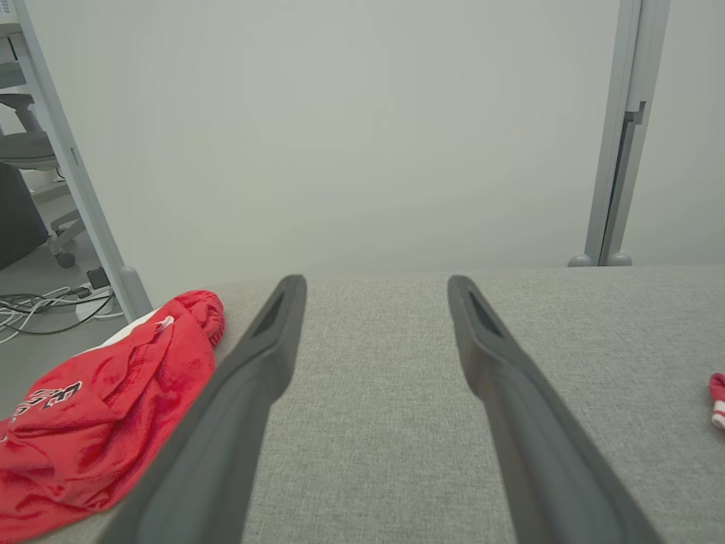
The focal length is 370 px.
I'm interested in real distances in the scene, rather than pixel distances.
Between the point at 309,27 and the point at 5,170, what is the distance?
1.820m

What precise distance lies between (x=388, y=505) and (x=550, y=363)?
14.9cm

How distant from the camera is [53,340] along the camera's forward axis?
1.204 meters

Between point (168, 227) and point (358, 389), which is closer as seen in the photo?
point (358, 389)

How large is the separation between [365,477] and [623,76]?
651 millimetres

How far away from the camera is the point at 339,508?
0.648 ft

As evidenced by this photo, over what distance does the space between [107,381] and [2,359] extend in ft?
4.249

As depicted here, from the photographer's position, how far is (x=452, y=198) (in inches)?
25.96

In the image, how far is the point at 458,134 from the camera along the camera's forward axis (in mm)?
606

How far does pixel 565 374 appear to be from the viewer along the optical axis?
248mm

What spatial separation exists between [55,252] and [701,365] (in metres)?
2.100

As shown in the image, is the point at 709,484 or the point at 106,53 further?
the point at 106,53

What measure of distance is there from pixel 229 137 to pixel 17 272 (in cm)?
160.5

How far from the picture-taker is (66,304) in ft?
4.448

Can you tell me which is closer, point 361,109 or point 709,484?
point 709,484

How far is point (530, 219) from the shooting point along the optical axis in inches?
25.62

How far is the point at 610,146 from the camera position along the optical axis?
571mm

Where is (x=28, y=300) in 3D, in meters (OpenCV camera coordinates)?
(-1.222, 0.104, 1.399)

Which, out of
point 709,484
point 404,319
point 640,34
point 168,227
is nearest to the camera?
point 709,484

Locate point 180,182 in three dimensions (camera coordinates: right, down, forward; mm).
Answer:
(-359, -178, 752)

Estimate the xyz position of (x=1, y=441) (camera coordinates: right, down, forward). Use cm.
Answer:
(-21.9, 10.3, 22.9)

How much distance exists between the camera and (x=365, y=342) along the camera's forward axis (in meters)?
0.316

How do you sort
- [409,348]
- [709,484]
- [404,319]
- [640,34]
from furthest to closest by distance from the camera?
[640,34]
[404,319]
[409,348]
[709,484]
